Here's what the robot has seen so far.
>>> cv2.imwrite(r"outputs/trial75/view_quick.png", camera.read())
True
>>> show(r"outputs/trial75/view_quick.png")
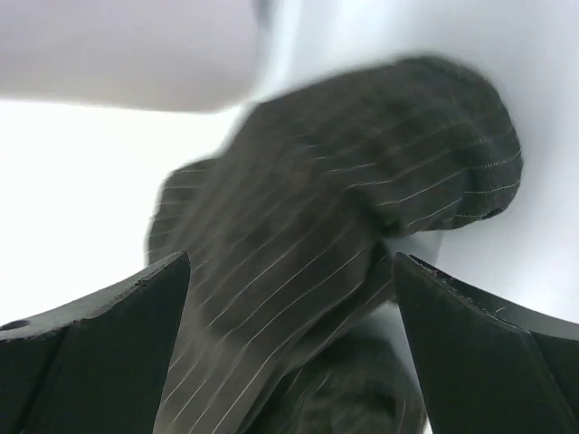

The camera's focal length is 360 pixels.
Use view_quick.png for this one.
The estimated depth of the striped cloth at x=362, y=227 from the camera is 0.178 m.
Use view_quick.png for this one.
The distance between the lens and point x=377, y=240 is 0.180 m.
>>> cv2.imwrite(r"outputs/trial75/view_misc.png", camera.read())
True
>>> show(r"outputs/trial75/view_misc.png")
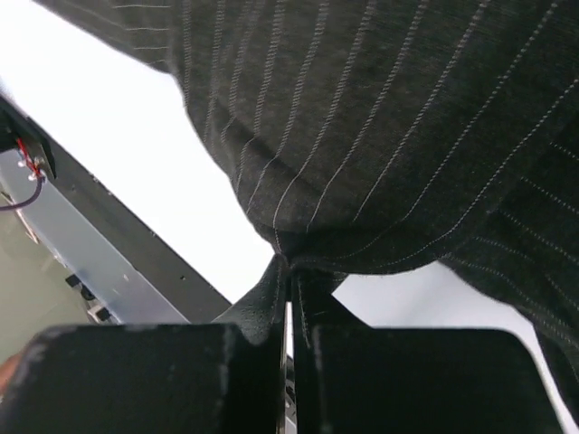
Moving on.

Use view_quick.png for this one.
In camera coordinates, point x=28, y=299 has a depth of 0.468 m.
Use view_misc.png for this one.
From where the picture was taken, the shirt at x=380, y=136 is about 0.121 m away.
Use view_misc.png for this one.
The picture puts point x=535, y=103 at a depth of 0.098 m.
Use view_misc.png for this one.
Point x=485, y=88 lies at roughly 0.101 m from the camera.
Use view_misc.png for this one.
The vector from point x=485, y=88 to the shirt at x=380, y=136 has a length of 0.033 m.
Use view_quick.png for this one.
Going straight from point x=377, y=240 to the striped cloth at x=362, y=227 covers 0.011 m.
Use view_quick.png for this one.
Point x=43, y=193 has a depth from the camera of 0.426 m.
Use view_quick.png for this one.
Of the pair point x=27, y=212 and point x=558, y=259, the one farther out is point x=27, y=212.
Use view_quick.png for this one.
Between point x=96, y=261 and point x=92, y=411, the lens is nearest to point x=92, y=411.
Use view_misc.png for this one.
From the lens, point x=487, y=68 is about 0.099 m away.
